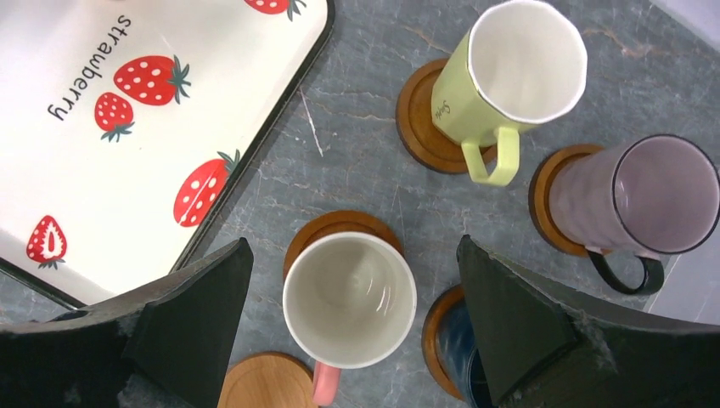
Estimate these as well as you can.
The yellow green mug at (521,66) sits 286 millimeters from the camera.
